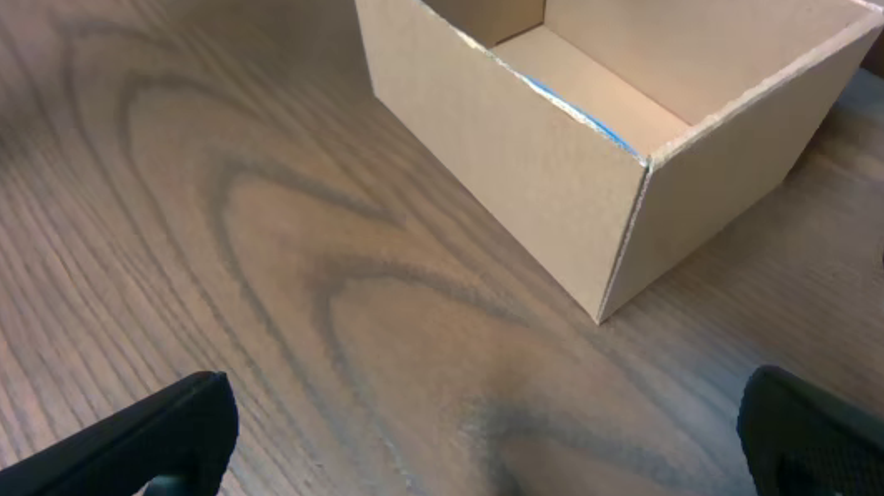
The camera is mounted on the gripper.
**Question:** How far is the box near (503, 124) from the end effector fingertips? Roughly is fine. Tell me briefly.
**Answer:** About 0.14 m from the box near (503, 124).

